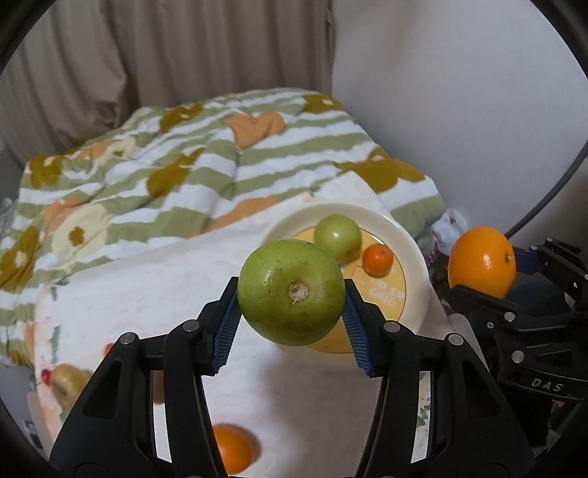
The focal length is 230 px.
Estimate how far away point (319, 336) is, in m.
0.088
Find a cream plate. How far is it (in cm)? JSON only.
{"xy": [412, 243], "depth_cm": 24.5}
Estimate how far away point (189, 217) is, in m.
0.471
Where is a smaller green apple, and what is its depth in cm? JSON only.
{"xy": [338, 235], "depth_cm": 23.4}
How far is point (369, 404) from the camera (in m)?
0.168
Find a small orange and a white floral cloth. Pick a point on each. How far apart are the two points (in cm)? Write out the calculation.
Small orange: at (377, 259), depth ≈ 23.5 cm
White floral cloth: at (147, 294), depth ≈ 23.6 cm
Gap in the image plane ≈ 28.4 cm
Depth gap = 23.6 − 23.5 = 0.1 cm
Straight-line distance = √(gap in the image plane² + depth gap²) = √(28.4² + 0.1²) = 28.4 cm
